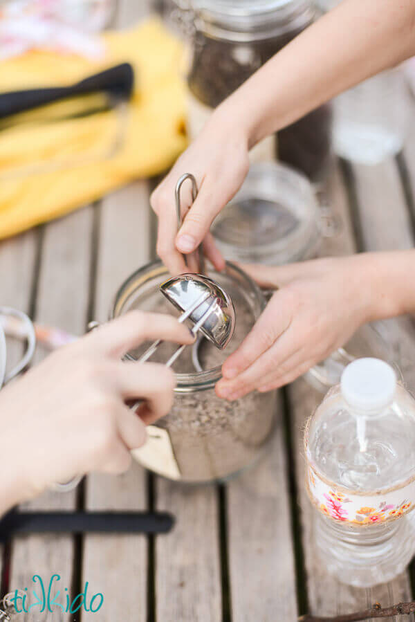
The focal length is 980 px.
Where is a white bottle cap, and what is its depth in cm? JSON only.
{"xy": [369, 384], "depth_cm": 52.3}
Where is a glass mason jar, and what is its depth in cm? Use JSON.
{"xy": [196, 402], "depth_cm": 61.9}
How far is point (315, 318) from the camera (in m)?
0.611
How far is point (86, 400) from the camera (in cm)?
48.8
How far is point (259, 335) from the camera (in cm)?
59.4
